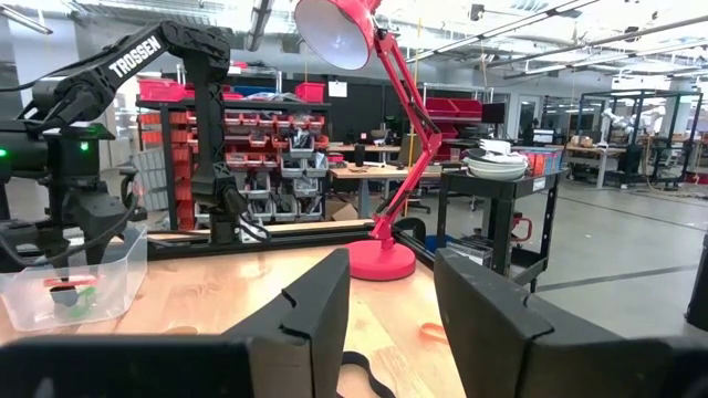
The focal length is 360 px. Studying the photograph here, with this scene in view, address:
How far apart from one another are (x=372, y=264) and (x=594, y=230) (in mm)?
4088

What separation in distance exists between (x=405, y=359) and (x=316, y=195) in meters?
1.982

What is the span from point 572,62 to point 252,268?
633.6cm

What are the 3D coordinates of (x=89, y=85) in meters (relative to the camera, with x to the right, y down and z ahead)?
(-0.350, -0.151, 0.465)

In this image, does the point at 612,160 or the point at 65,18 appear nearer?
the point at 65,18

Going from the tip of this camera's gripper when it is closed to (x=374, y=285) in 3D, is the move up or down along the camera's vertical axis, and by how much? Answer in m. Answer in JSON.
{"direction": "down", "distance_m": 0.121}

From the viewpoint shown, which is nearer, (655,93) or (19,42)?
(19,42)

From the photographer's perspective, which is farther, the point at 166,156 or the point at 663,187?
the point at 663,187

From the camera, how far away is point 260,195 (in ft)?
7.328

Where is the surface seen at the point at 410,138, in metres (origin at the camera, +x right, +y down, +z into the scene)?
(0.378, -0.425, 2.450)

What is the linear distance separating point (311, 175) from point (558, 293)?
5.936ft

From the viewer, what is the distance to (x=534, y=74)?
5527mm

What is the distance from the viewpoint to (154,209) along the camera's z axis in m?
2.553

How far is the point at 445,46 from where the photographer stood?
5318 millimetres

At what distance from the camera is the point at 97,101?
47.6 cm

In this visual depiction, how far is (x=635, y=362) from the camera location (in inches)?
1.52

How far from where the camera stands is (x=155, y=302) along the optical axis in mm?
517

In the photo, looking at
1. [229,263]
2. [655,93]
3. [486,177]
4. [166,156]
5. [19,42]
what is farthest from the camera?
[655,93]

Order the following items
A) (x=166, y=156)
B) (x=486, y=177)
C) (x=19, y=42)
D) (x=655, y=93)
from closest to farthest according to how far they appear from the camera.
(x=486, y=177) < (x=166, y=156) < (x=19, y=42) < (x=655, y=93)

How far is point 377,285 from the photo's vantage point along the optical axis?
0.589 meters

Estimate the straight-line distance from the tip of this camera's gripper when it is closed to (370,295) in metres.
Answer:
0.463

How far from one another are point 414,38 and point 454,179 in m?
4.010

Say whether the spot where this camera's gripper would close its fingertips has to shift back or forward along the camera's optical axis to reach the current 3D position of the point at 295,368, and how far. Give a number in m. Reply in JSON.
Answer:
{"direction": "back", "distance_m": 0.059}

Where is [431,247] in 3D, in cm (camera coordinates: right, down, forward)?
(46.7, 28.2, 219.2)

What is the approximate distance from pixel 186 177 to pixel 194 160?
0.144 metres

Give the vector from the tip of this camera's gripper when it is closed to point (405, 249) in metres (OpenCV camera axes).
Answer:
(0.085, 0.074, 0.579)

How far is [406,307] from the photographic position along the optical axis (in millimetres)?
518
